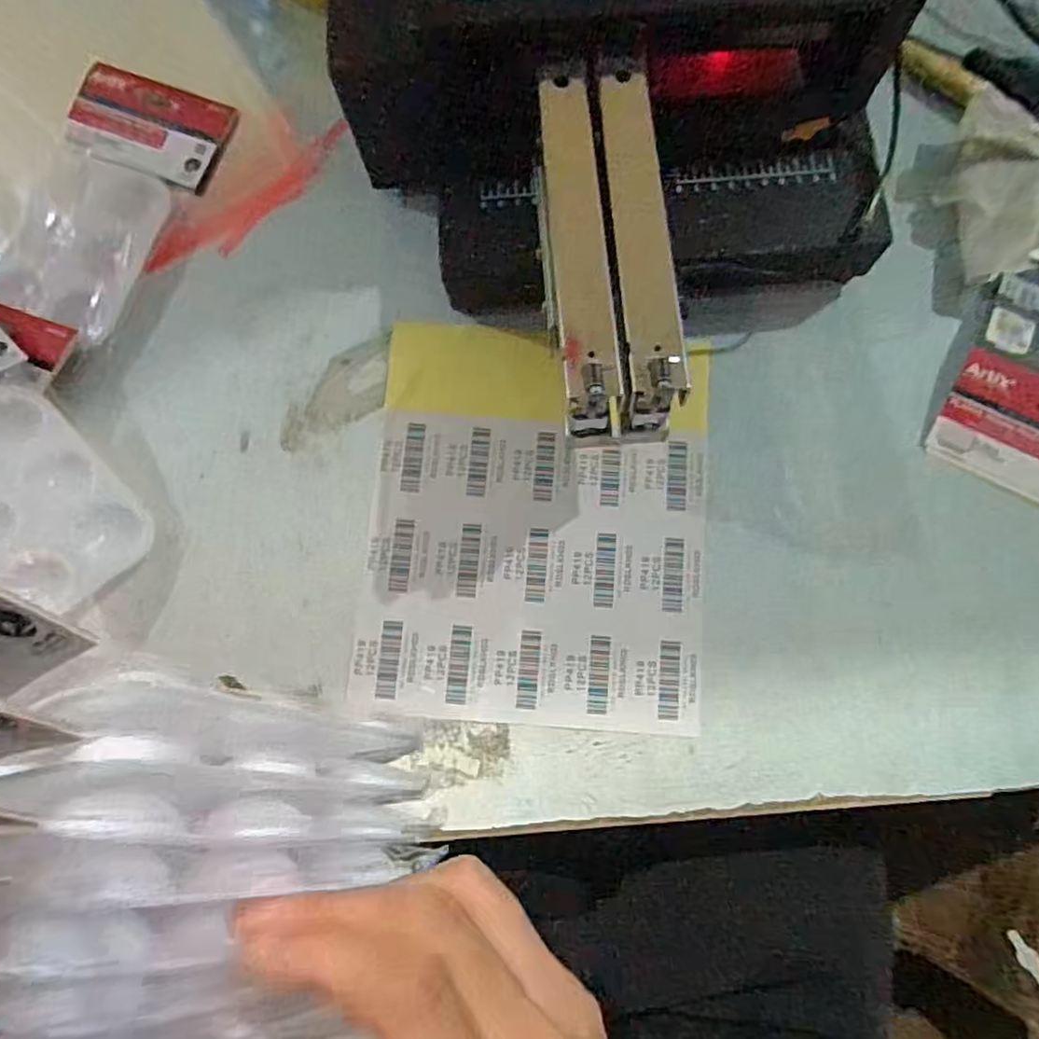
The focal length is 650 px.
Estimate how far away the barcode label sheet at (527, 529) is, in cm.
38.7
